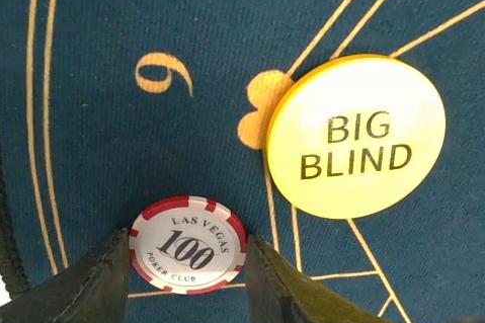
Question: How broad is the yellow chip?
Answer: 5.0 centimeters.

Question: Find the distance between the yellow chip and the camera.
Answer: 12.1 centimeters.

